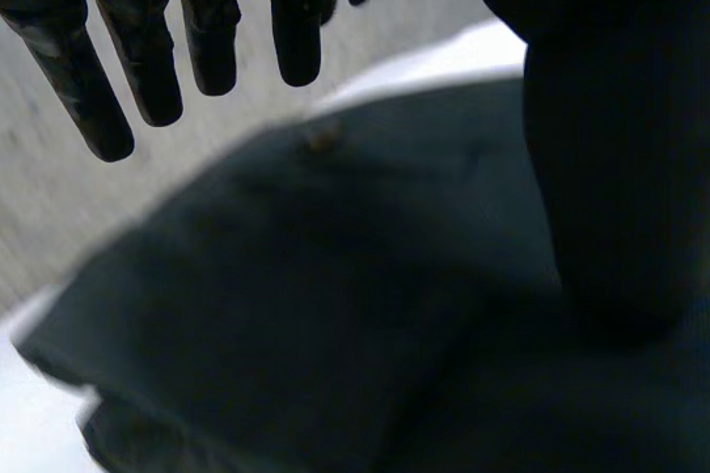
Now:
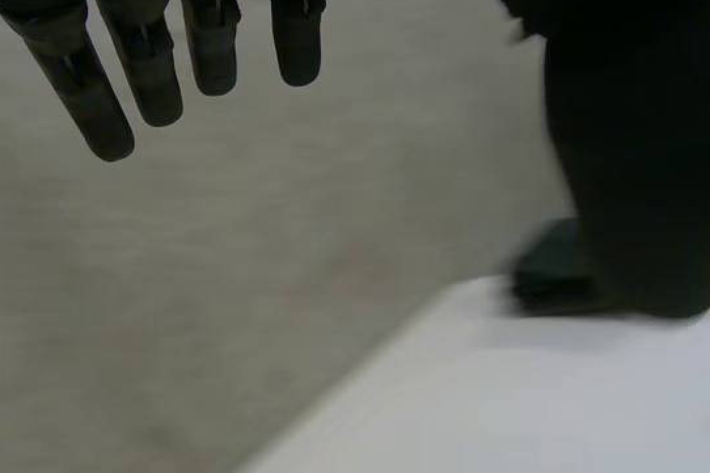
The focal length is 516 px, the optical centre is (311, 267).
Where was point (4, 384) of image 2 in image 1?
out of view
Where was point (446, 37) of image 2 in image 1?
out of view
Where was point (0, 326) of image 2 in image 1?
out of view
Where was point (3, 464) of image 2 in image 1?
out of view
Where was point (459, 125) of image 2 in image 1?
out of view
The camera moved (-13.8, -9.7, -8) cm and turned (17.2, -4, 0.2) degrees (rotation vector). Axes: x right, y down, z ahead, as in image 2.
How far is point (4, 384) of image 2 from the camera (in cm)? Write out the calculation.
Match in image 1: out of view, so can't triangulate
Depth ≈ 52.7 cm
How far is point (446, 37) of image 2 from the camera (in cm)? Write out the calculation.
Match in image 1: out of view, so can't triangulate
Depth ≈ 110.1 cm
